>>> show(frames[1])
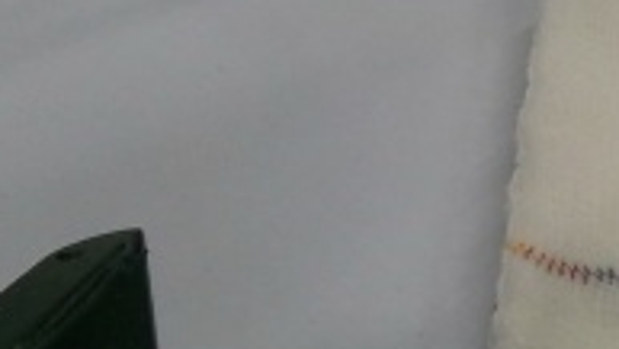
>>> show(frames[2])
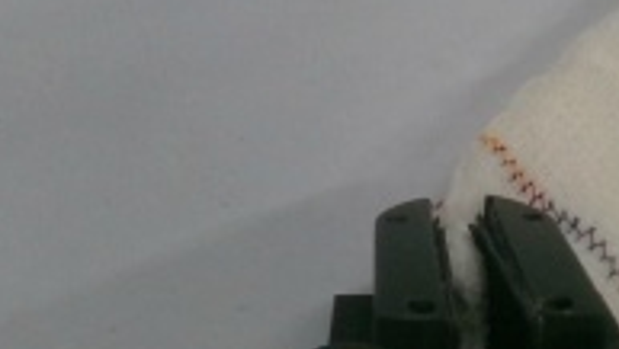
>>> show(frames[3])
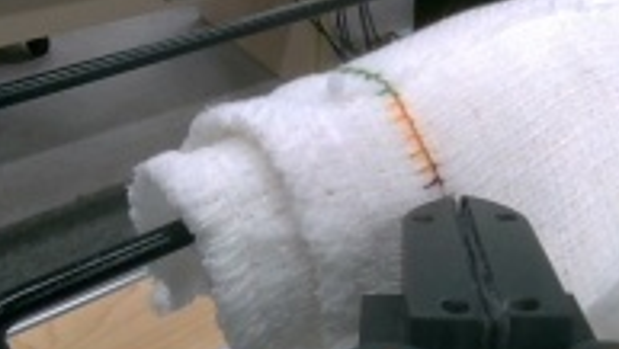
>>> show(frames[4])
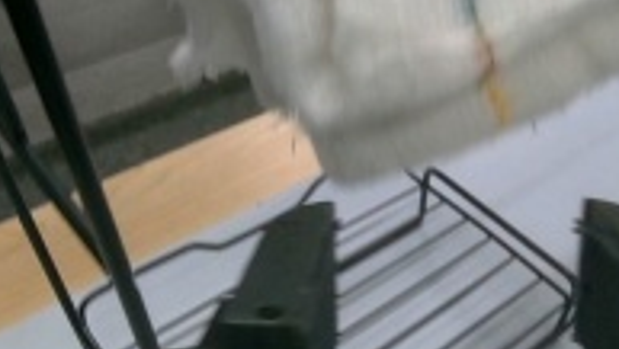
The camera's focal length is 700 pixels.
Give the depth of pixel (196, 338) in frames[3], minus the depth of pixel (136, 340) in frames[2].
33.3 cm
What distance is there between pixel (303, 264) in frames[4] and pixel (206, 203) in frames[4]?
about 37.5 cm
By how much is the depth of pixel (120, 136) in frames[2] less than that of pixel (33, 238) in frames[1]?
2.7 cm
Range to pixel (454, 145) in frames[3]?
about 11.4 cm
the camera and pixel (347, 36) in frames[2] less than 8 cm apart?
no
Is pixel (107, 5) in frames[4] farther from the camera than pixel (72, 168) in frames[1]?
yes
